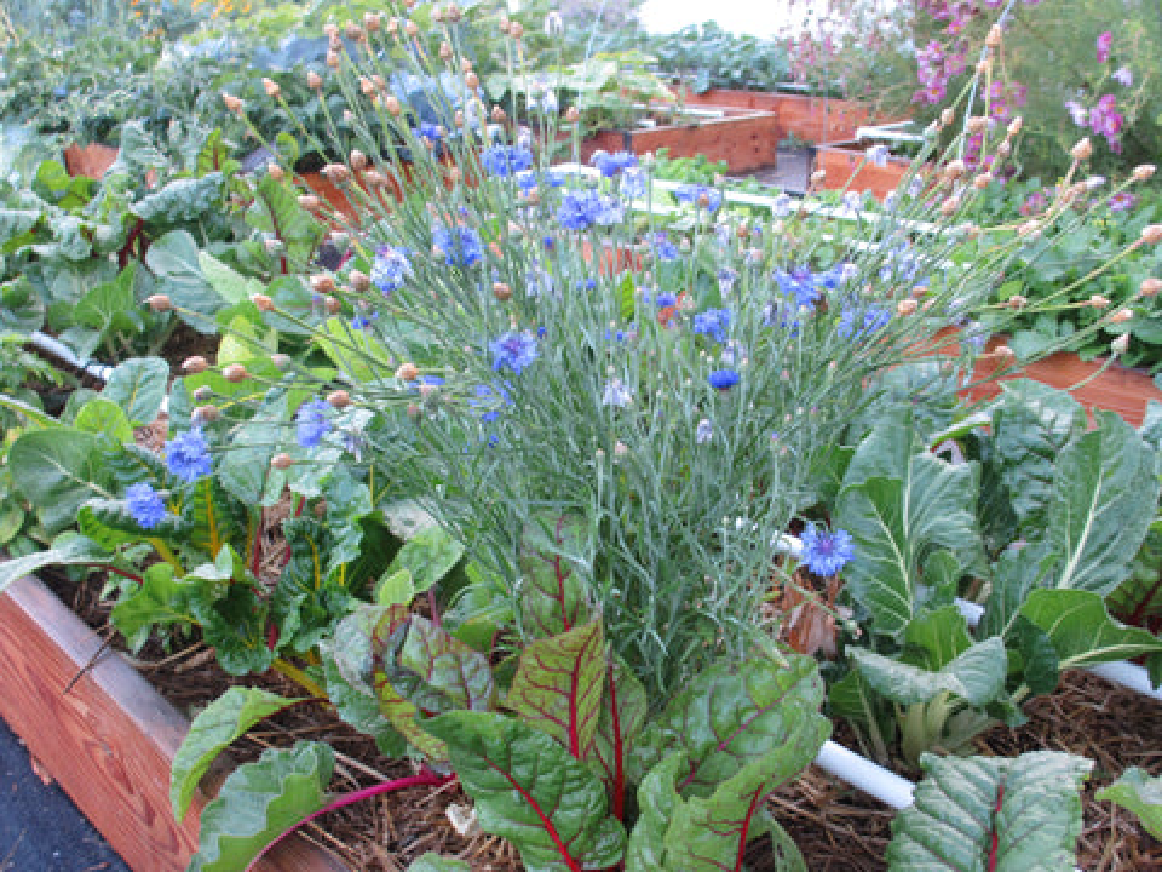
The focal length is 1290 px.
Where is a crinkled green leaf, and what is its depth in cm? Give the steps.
Location: (906, 526)
Edge pixels: (901, 635), (909, 417)
Size in the image = √((909 − 901)² + (635 − 417)²) = 218 px
Actual size ≈ 22.7 cm
Distance from the camera = focal length × actual size / size in the image = 1290 × 22.7 / 218 = 134.3 cm
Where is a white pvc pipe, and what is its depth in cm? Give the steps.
Location: (865, 776)
Edge pixels: (819, 749), (911, 800)
Size in the image = √((911 − 819)² + (800 − 749)²) = 105 px
Actual size ≈ 10.1 cm
Distance from the camera = focal length × actual size / size in the image = 1290 × 10.1 / 105 = 124.1 cm
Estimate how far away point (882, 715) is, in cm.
134.9
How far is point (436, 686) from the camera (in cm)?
122.2
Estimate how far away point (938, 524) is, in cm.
135.0
